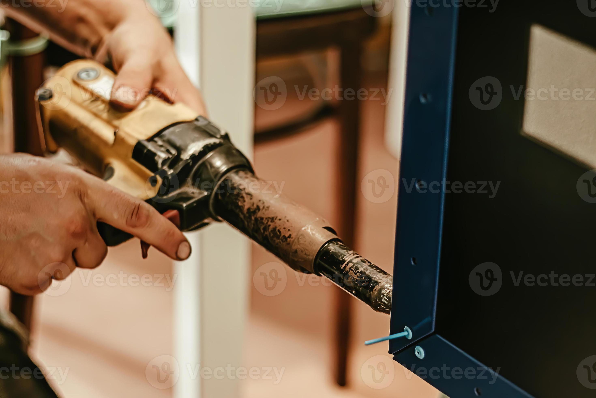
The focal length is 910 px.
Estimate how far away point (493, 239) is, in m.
0.53
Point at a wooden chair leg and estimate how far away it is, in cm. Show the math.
Pixel: (346, 190)
Endpoints: (341, 383), (351, 42)
Span in the image = sqrt((351 - 341)**2 + (383 - 42)**2) = 341 px
Actual span ~ 43.6 cm
Distance from the camera = focal length * actual span / span in the image = 910 * 43.6 / 341 = 116.4 cm
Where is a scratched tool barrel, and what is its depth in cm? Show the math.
Pixel: (298, 238)
Endpoints: (220, 186), (390, 299)
Span in the image = sqrt((390 - 220)**2 + (299 - 186)**2) = 204 px
Actual span ~ 13.7 cm
Distance from the camera = focal length * actual span / span in the image = 910 * 13.7 / 204 = 61.1 cm
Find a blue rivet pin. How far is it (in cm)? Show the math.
Pixel: (391, 336)
Endpoints: (364, 344), (411, 332)
Span in the image = sqrt((411 - 364)**2 + (344 - 332)**2) = 49 px
Actual span ~ 3.0 cm
Distance from the camera = focal length * actual span / span in the image = 910 * 3.0 / 49 = 55.7 cm
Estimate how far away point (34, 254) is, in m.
0.63
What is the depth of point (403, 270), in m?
0.56
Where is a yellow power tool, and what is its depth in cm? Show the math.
Pixel: (191, 177)
Endpoints: (40, 89), (391, 292)
Span in the image = sqrt((391 - 40)**2 + (292 - 89)**2) = 405 px
Actual span ~ 29.3 cm
Distance from the camera = focal length * actual span / span in the image = 910 * 29.3 / 405 = 65.8 cm
